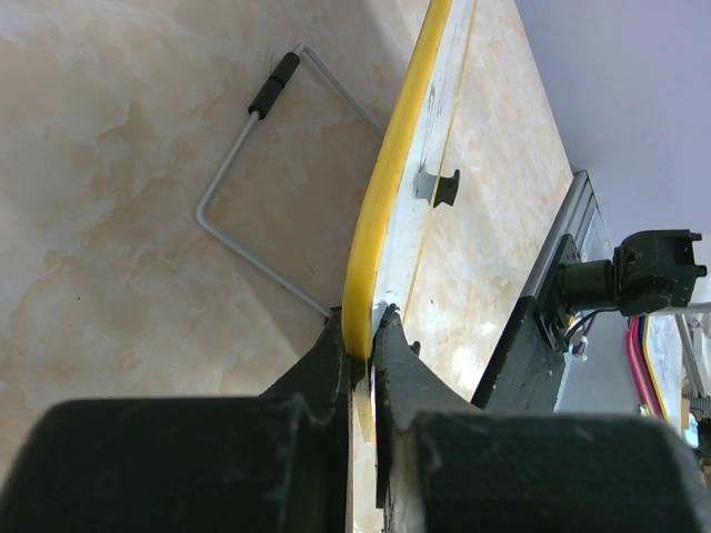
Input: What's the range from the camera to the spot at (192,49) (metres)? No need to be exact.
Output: about 0.23 m
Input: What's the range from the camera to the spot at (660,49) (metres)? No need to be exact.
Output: about 0.62 m
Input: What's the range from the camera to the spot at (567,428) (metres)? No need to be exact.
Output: about 0.03 m
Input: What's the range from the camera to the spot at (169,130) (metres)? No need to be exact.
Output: about 0.21 m
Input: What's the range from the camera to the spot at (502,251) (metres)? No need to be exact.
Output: about 0.48 m
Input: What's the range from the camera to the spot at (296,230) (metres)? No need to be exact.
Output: about 0.26 m
